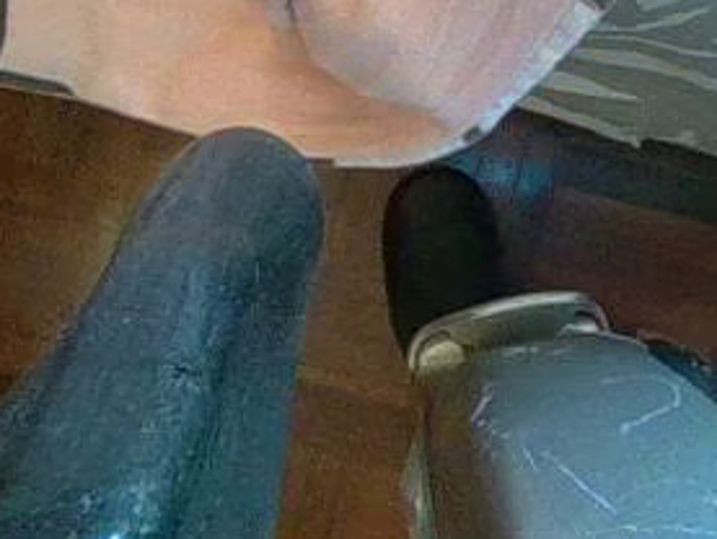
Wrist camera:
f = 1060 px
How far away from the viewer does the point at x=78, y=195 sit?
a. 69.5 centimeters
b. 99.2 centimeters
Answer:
a
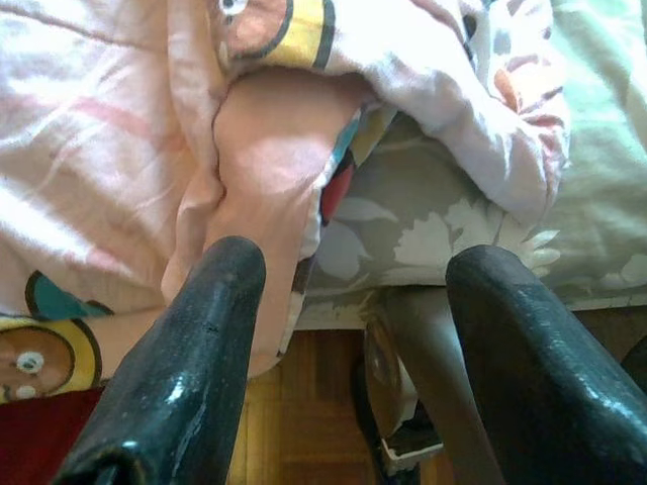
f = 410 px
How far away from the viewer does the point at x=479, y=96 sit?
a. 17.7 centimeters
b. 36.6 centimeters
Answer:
a
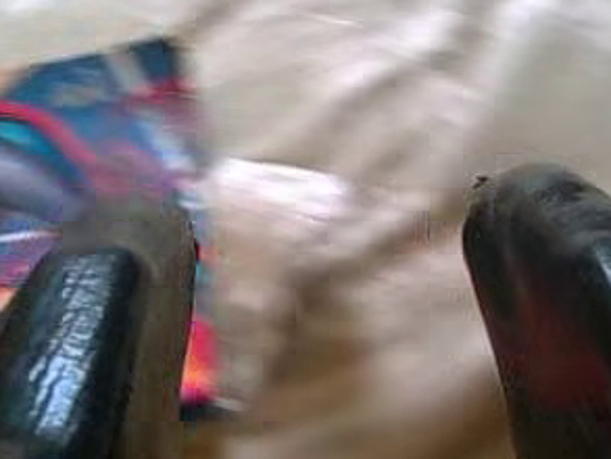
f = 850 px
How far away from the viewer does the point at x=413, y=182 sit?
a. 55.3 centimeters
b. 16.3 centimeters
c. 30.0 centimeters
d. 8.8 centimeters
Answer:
c
